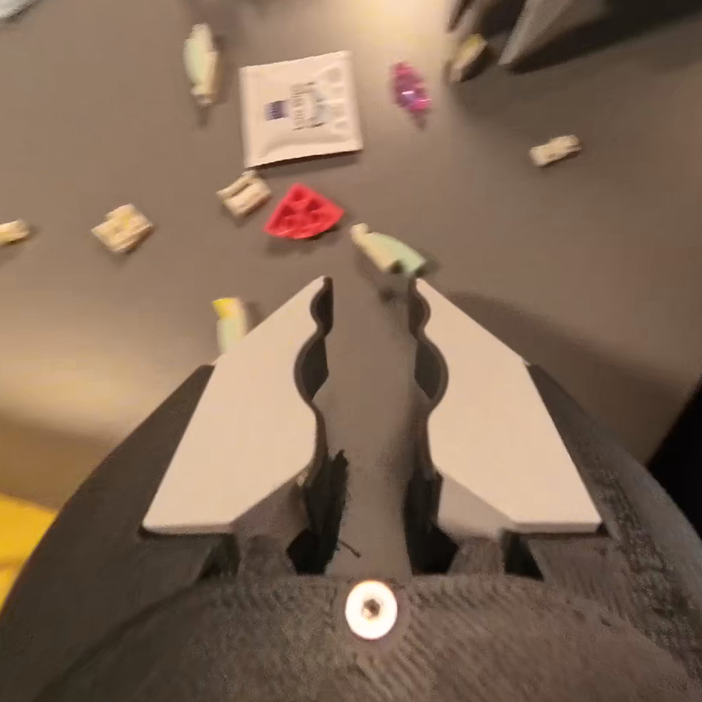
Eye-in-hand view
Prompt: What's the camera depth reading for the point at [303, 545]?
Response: The z-distance from the camera to the point at [303, 545] is 160 millimeters.

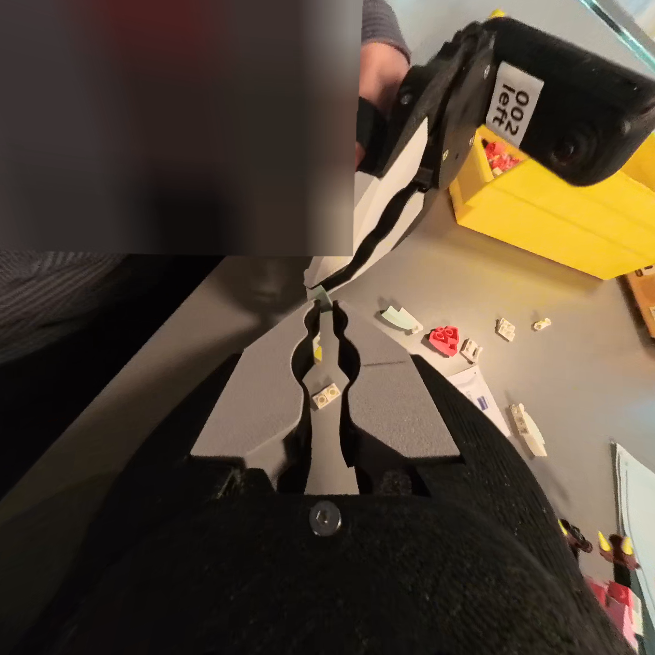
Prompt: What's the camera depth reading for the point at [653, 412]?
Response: The z-distance from the camera to the point at [653, 412] is 296 millimeters.

